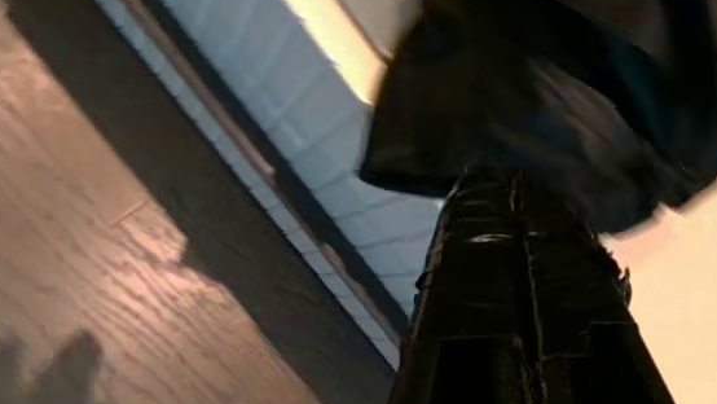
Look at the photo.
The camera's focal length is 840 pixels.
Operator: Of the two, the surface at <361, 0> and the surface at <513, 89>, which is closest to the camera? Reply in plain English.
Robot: When the surface at <361, 0> and the surface at <513, 89> are compared by distance to the camera, the closer is the surface at <513, 89>.
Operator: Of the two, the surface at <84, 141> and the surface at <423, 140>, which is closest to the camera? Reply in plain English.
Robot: When the surface at <84, 141> and the surface at <423, 140> are compared by distance to the camera, the closer is the surface at <423, 140>.
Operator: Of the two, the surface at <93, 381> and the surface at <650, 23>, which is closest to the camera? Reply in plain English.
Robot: When the surface at <93, 381> and the surface at <650, 23> are compared by distance to the camera, the closer is the surface at <650, 23>.
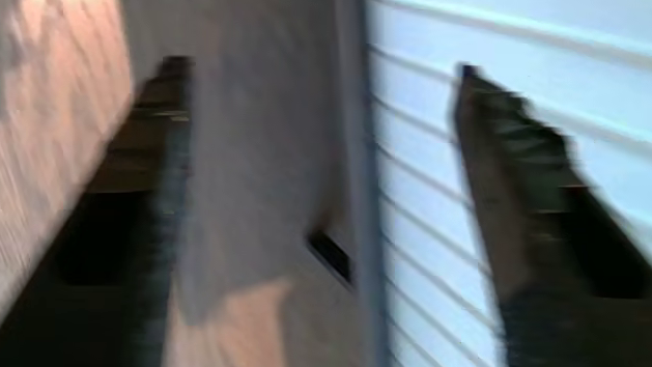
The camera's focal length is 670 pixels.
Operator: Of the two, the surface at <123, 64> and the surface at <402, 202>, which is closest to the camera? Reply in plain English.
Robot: When the surface at <123, 64> and the surface at <402, 202> are compared by distance to the camera, the closer is the surface at <402, 202>.
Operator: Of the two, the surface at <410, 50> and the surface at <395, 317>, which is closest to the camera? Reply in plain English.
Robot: When the surface at <410, 50> and the surface at <395, 317> are compared by distance to the camera, the closer is the surface at <410, 50>.
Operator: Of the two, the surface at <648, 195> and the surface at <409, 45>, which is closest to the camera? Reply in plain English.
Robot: When the surface at <648, 195> and the surface at <409, 45> are compared by distance to the camera, the closer is the surface at <648, 195>.
